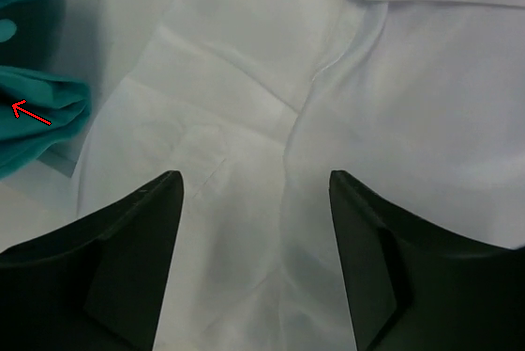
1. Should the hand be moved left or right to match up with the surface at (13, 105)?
left
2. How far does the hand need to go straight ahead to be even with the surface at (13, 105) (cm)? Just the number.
6.0
